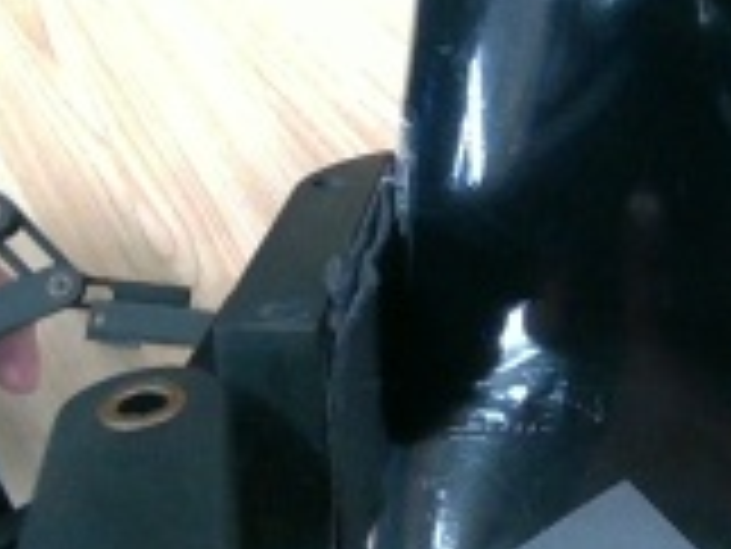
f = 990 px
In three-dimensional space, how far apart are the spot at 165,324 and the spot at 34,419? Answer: 127 millimeters.
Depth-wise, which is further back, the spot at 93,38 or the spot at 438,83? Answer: The spot at 93,38.
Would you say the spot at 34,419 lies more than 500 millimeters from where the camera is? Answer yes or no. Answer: No.
